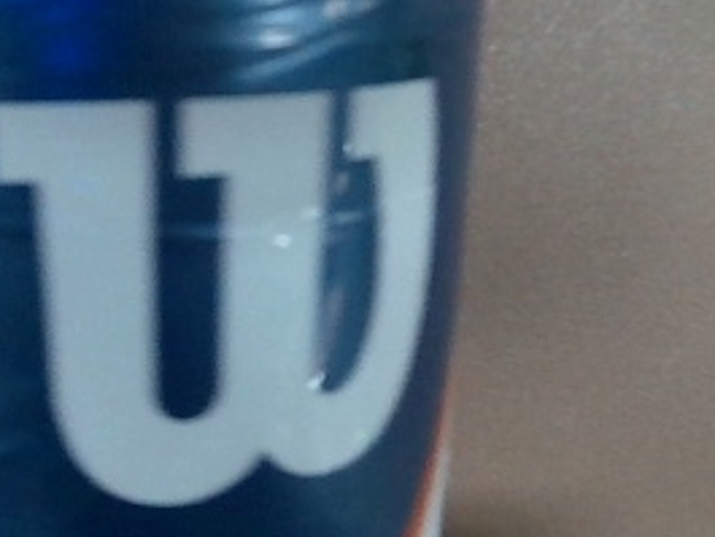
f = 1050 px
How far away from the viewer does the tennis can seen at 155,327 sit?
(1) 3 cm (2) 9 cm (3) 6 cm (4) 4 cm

2

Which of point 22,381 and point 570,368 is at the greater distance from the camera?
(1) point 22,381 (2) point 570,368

2

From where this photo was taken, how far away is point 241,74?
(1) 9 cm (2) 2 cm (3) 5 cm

1

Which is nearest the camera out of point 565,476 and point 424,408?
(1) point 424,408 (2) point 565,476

1

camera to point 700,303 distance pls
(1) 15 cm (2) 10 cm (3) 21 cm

1

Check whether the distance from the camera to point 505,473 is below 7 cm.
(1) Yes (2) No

2

